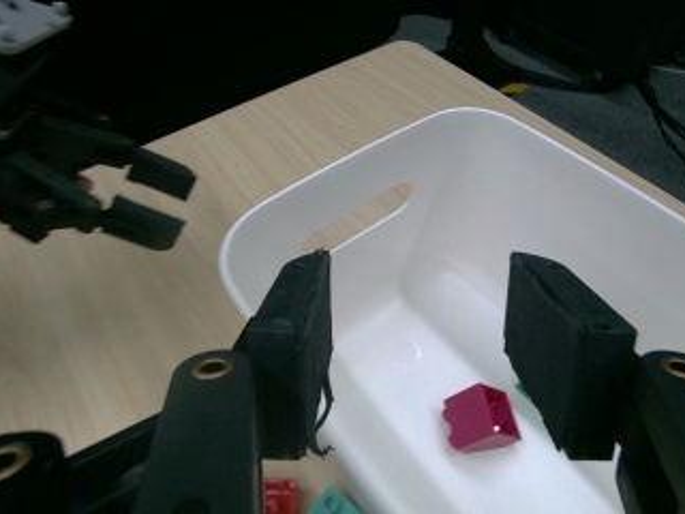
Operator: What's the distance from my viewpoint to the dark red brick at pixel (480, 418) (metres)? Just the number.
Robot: 0.269
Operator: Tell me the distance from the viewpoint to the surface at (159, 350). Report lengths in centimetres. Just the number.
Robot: 34.8
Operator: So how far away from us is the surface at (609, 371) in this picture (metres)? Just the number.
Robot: 0.068
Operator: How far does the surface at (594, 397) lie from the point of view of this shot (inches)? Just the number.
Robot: 2.7
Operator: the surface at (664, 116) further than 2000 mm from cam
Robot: nope
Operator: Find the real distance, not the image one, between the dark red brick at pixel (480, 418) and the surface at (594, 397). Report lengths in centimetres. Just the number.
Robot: 21.6
